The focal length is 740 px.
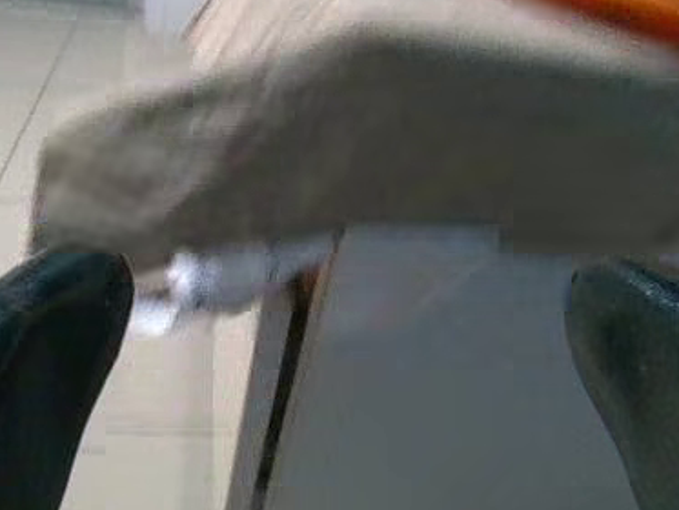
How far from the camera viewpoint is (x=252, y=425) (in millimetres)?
446

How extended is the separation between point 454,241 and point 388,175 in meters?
0.049

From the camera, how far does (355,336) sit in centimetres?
38.3

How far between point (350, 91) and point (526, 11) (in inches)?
4.02

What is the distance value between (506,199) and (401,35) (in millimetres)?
88

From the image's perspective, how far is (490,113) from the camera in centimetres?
29.4

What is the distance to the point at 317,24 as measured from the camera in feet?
0.951

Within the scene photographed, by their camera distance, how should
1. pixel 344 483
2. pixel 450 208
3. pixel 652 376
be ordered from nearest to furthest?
pixel 652 376
pixel 450 208
pixel 344 483

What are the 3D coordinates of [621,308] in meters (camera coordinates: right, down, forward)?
(0.034, 0.006, 0.093)

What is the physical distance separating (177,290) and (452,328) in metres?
0.162

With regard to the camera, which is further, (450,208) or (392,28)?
(450,208)

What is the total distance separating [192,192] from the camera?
0.918ft

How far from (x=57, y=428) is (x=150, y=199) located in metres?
0.209

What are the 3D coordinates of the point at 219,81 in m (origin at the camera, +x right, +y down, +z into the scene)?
(-0.046, -0.066, 0.278)

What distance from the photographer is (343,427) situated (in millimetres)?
429

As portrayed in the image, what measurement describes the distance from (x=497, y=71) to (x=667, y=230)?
12.2cm

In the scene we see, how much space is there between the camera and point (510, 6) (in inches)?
12.90

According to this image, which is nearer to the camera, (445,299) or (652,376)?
(652,376)

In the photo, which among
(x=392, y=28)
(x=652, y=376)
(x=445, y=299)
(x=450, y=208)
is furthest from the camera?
(x=445, y=299)

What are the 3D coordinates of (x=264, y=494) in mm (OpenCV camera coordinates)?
(-49, 155, 484)

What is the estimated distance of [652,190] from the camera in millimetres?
327

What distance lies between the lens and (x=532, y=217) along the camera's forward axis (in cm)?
32.8

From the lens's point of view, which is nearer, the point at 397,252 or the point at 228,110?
the point at 228,110
